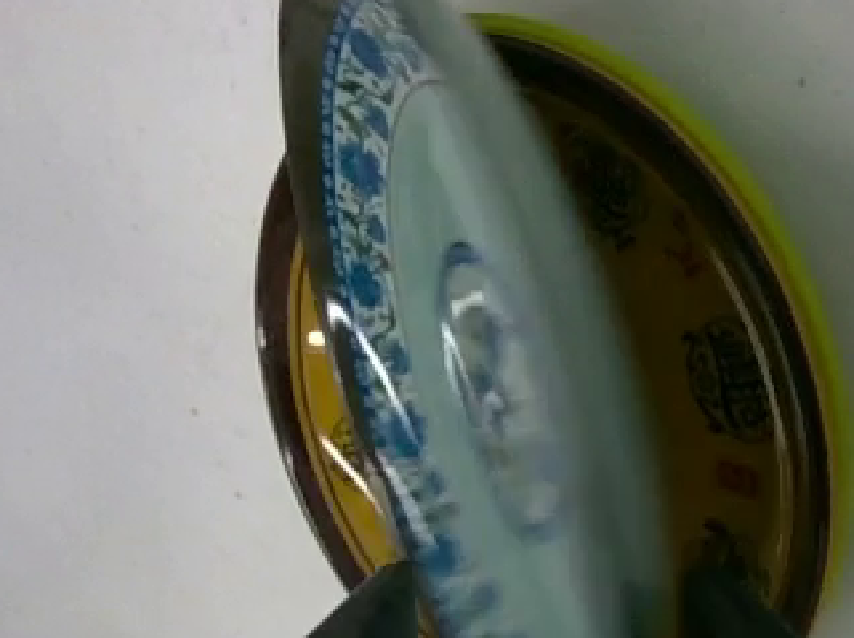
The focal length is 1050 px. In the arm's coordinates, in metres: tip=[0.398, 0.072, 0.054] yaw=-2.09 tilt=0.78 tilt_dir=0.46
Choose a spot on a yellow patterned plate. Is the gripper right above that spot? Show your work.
Yellow patterned plate: pixel (719, 312)
Going straight down, the gripper lands at: (734, 457)
Offset right in the picture ≈ -0.006 m
Offset up in the picture ≈ 0.025 m
Picture right, in the arm's axes = (cos(yaw), sin(yaw)) = (cos(-2.09), sin(-2.09)) = (-0.496, -0.868)
Picture up, in the arm's axes = (-sin(yaw), cos(yaw)) = (0.868, -0.496)
Move = offset right * picture right + offset up * picture up = -0.006 * (-0.496, -0.868) + 0.025 * (0.868, -0.496) = (0.025, -0.007) m
New position = tip + move = (0.398, 0.072) + (0.025, -0.007) = (0.423, 0.065) m
Length of the move = sqrt(0.025^2 + (-0.007)^2) = 0.026 m
Lined up (within 0.02 m)? 0.026 >= 0.02, so no
